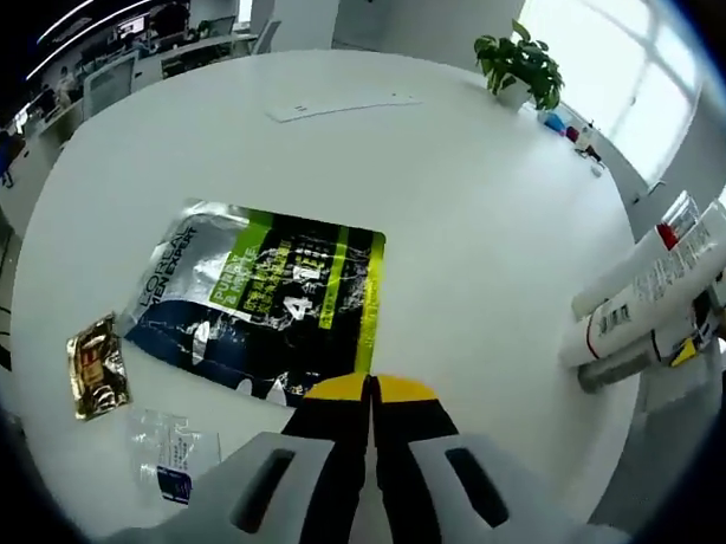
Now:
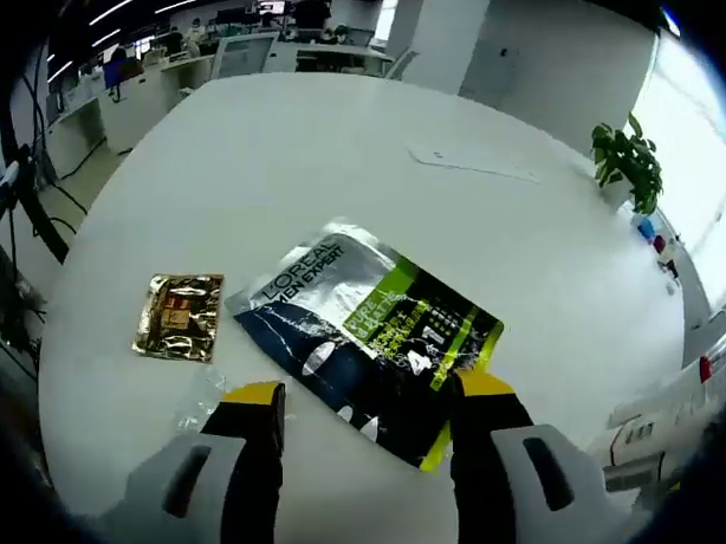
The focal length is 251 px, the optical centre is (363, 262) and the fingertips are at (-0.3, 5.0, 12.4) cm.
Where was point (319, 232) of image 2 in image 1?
[174, 223]
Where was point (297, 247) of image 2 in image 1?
[157, 247]
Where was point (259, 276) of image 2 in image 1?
[134, 289]
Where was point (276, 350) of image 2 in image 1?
[167, 352]
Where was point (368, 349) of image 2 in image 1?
[242, 313]
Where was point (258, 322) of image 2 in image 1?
[145, 333]
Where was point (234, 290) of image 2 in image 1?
[119, 314]
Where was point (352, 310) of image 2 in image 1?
[215, 281]
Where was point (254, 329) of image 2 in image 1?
[145, 341]
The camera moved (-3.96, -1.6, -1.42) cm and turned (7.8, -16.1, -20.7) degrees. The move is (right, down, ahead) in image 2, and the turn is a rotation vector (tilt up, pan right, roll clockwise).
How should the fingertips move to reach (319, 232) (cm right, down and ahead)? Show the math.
Same point in image 1: (174, 223)
Lens distortion: too large to triangulate
Depth by eye ≈ 19.7 cm
Right of the camera = (x − centre x) × depth / focal length = (319 − 363) × 19.7 / 251 = -3.5 cm
Down from the camera = (y − centre y) × depth / focal length = (232 − 262) × 19.7 / 251 = -2.4 cm
From the fingertips = (right, down, depth) − fingertips = (-3.5, -2.4, 19.7) − (-0.3, 5.0, 12.4) = (-3.2, -7.4, 7.3) cm
Would closing now pinch that exact spot? no
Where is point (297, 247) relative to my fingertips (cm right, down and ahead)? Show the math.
Same point in image 1: (157, 247)
Lens distortion: too large to triangulate
Depth by eye ≈ 17.6 cm
Right of the camera = (x − centre x) × depth / focal length = (297 − 363) × 17.6 / 251 = -4.6 cm
Down from the camera = (y − centre y) × depth / focal length = (247 − 262) × 17.6 / 251 = -1.1 cm
From the fingertips = (right, down, depth) − fingertips = (-4.6, -1.1, 17.6) − (-0.3, 5.0, 12.4) = (-4.3, -6.1, 5.2) cm
Would closing now pinch that exact spot? no
